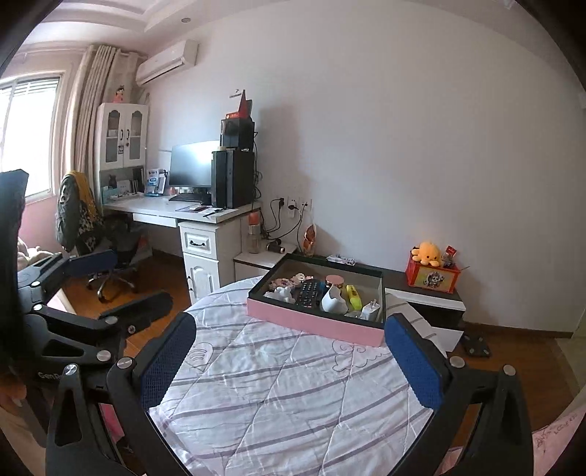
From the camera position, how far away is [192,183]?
5.224 feet

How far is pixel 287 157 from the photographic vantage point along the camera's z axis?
56.99 inches

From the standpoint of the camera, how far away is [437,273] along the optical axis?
44.78 inches

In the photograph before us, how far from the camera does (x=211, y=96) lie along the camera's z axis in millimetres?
1482

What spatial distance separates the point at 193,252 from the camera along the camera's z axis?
128.5cm

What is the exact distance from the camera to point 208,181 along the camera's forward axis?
1.539 m

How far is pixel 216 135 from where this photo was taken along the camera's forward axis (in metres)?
1.580

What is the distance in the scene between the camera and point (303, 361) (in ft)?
1.158

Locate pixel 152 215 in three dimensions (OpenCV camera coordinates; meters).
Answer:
(-0.925, -0.241, 1.323)

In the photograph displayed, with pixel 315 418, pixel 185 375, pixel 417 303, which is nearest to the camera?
pixel 315 418

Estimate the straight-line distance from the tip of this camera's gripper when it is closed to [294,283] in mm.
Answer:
438

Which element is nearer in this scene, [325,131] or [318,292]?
[318,292]

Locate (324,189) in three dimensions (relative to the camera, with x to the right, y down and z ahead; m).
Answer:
(0.237, -0.403, 1.434)

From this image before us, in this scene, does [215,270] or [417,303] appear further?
[215,270]

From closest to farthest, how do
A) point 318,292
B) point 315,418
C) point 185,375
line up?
point 315,418
point 185,375
point 318,292

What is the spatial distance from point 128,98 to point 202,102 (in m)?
1.117

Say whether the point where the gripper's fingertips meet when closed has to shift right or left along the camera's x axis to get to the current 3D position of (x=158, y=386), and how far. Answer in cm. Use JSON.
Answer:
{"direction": "left", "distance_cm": 5.4}

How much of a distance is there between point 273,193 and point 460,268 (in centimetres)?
145.6

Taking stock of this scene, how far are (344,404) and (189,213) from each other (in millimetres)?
1242

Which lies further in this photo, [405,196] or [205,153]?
[205,153]

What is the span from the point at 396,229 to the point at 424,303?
0.517m

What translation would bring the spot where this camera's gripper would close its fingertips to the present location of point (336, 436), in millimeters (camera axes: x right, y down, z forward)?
(61, 206, 86)

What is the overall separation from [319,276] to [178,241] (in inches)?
73.52

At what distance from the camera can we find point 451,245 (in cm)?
123.6

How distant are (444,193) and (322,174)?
2.709 ft

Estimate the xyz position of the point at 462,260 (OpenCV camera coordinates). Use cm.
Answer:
(121.1, 6.9, 122.9)

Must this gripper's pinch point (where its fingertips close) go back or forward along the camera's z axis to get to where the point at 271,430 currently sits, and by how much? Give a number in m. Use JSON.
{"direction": "forward", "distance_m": 0.096}
